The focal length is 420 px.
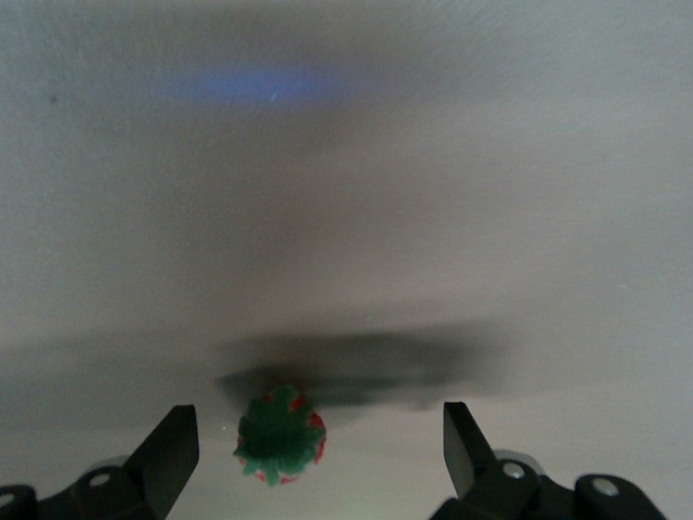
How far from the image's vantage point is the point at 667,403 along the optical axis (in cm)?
17.2

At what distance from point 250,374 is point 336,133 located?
9.4 cm

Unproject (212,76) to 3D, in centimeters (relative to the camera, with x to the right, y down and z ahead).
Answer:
(-3.3, -4.5, 10.2)

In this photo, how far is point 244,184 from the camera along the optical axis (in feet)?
0.381

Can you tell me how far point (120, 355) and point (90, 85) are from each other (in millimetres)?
91

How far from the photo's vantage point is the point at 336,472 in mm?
189

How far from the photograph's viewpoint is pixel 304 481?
0.631 feet

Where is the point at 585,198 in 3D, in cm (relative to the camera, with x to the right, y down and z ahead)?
(7.0, -1.9, 12.3)

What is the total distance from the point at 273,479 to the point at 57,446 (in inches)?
3.91

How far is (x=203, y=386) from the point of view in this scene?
0.516 ft

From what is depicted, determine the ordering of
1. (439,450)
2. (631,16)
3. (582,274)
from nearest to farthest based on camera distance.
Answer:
(631,16) < (582,274) < (439,450)

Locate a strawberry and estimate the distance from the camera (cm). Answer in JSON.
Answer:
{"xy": [279, 437], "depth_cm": 14.6}

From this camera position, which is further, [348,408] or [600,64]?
[348,408]

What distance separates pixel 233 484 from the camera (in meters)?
0.192

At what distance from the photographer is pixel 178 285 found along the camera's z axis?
133mm

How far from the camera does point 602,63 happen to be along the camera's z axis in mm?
104

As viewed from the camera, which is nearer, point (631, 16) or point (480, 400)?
point (631, 16)
